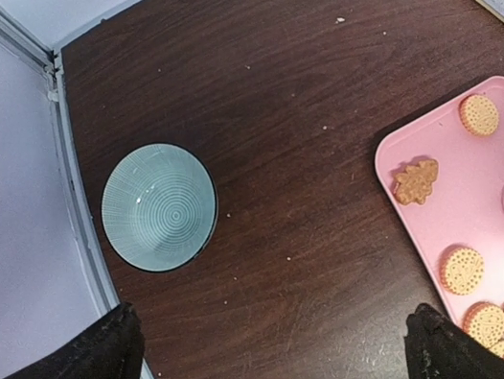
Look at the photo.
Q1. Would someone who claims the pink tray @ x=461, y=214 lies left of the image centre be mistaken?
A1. Yes

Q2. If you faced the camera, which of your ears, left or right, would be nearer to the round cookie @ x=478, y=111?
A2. Left

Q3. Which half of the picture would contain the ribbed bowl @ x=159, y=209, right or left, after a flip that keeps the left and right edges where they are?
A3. Left

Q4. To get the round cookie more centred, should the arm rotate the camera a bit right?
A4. Yes

